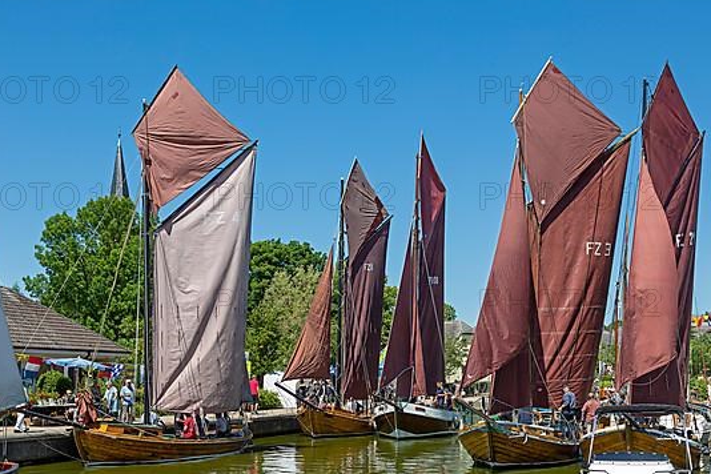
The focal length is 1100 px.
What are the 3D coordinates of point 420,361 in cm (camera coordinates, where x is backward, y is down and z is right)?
(-4070, 462, 239)

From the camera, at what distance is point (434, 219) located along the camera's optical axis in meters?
43.8

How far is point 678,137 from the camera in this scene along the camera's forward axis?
30.8m

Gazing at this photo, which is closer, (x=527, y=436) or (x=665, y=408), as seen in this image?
(x=665, y=408)

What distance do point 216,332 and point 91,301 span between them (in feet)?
101

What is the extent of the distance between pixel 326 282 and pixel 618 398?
15912 millimetres

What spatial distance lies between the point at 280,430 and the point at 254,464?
10720mm

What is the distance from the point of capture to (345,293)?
43.5 metres

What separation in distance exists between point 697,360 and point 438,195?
36.3 metres

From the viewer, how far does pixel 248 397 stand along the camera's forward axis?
105ft

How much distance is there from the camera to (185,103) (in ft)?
108

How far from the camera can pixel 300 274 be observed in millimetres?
70850

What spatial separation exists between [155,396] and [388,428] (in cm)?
1112

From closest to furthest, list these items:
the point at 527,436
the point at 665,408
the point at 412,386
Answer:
the point at 665,408, the point at 527,436, the point at 412,386

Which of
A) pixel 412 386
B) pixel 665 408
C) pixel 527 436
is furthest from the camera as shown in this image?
pixel 412 386

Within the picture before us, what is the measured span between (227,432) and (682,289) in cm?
1346

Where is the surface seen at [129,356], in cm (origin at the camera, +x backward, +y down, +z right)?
(-4695, 511, -968)

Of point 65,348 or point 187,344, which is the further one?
point 65,348

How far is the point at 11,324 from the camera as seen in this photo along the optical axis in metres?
40.7

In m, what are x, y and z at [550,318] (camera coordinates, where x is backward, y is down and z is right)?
(-29.41, 2.19, 5.22)

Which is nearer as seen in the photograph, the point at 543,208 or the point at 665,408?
the point at 665,408

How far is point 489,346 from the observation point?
2847cm

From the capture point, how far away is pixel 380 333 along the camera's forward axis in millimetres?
45029
